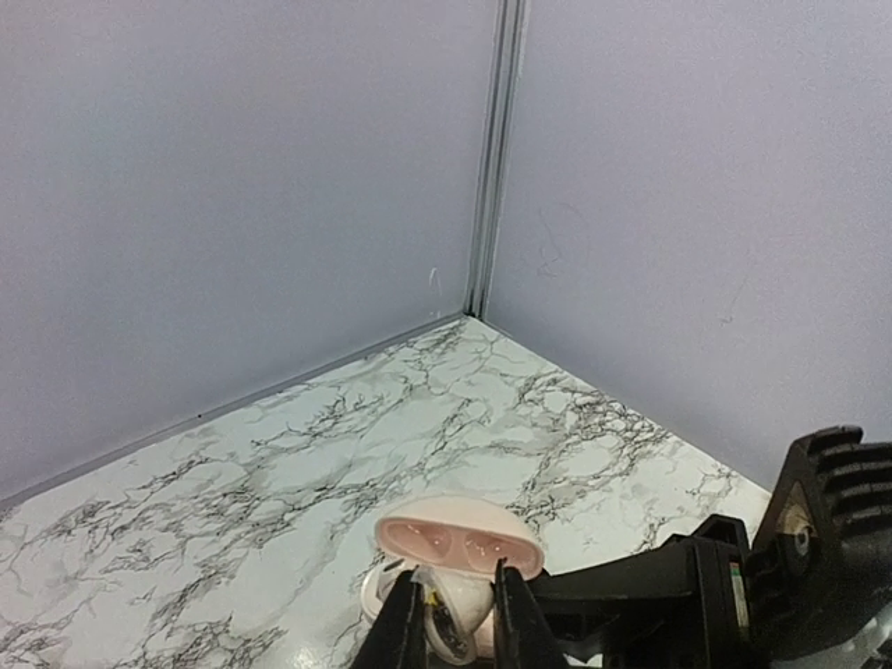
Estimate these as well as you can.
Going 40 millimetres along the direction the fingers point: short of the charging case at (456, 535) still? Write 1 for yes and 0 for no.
0

